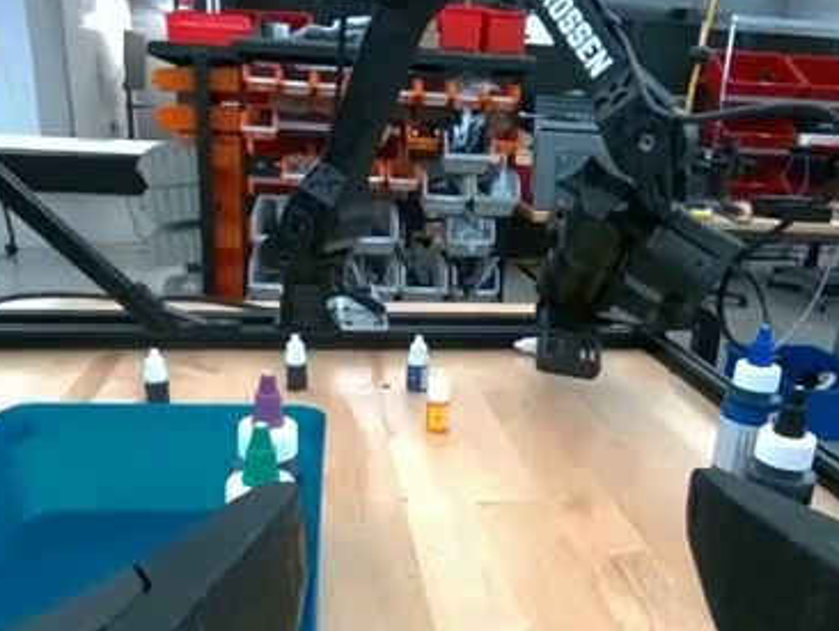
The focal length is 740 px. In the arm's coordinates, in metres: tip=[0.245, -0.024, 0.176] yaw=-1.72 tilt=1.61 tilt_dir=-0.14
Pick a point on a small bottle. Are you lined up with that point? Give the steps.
Small bottle: pixel (780, 469)
Where the gripper would land, going straight down: below the picture
Gap right in the picture ≈ 0.168 m
Gap up in the picture ≈ 0.239 m
Picture right, in the arm's axes = (cos(yaw), sin(yaw)) = (cos(-1.72), sin(-1.72)) = (-0.149, -0.989)
Picture up, in the arm's axes = (-sin(yaw), cos(yaw)) = (0.989, -0.149)
Move = gap right * picture right + gap up * picture up = 0.168 * (-0.149, -0.989) + 0.239 * (0.989, -0.149) = (0.211, -0.202) m
New position = tip + move = (0.245, -0.024) + (0.211, -0.202) = (0.456, -0.226) m
Distance to move = sqrt(0.211^2 + (-0.202)^2) = 0.292 m
Lined up (within 0.02 m)? 0.292 >= 0.02, so no
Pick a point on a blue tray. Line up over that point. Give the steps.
Blue tray: pixel (76, 483)
Where the gripper would land, going straight down: below the picture
Gap right in the picture ≈ -0.217 m
Gap up in the picture ≈ 0.297 m
Picture right, in the arm's axes = (cos(yaw), sin(yaw)) = (cos(-1.72), sin(-1.72)) = (-0.149, -0.989)
Picture up, in the arm's axes = (-sin(yaw), cos(yaw)) = (0.989, -0.149)
Move = gap right * picture right + gap up * picture up = -0.217 * (-0.149, -0.989) + 0.297 * (0.989, -0.149) = (0.326, 0.170) m
New position = tip + move = (0.245, -0.024) + (0.326, 0.170) = (0.571, 0.146) m
Distance to move = sqrt(0.326^2 + 0.170^2) = 0.368 m
Lined up to begin with (within 0.02 m)? 0.368 >= 0.02, so no
